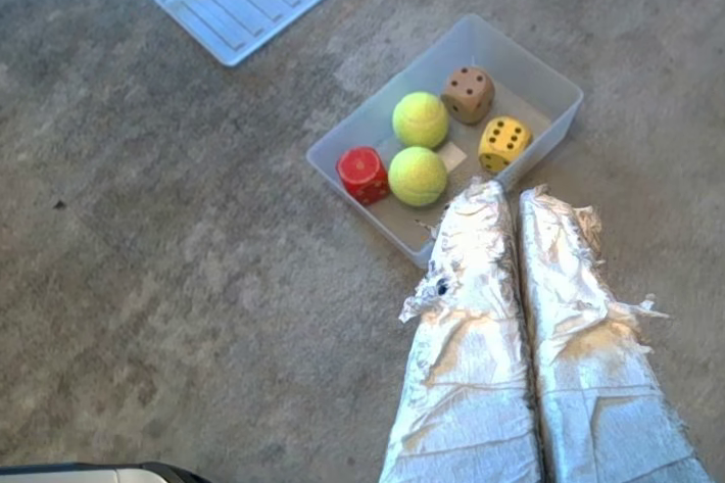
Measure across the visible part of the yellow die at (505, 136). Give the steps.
True size ≈ 6.3 cm
Edge pixels: (480, 162), (520, 122)
Size in the image = sqrt((520 - 480)^2 + (162 - 122)^2) = 57 px
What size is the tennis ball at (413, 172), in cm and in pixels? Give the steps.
True size ≈ 6.6 cm
Edge pixels: (396, 155), (438, 197)
Size in the image = sqrt((438 - 396)^2 + (197 - 155)^2) = 59 px
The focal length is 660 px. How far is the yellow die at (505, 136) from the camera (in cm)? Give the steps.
Distance from the camera = focal length * true size / size in the image = 660 * 6.3 / 57 = 72.9 cm
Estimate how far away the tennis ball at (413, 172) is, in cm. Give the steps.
Distance from the camera = focal length * true size / size in the image = 660 * 6.6 / 59 = 73.8 cm
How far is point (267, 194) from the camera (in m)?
0.790
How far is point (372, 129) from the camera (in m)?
0.781
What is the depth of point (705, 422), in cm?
65.9
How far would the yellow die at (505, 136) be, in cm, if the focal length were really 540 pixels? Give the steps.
Distance from the camera = focal length * true size / size in the image = 540 * 6.3 / 57 = 59.7 cm
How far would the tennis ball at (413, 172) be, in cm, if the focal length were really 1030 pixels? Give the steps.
Distance from the camera = focal length * true size / size in the image = 1030 * 6.6 / 59 = 115.2 cm
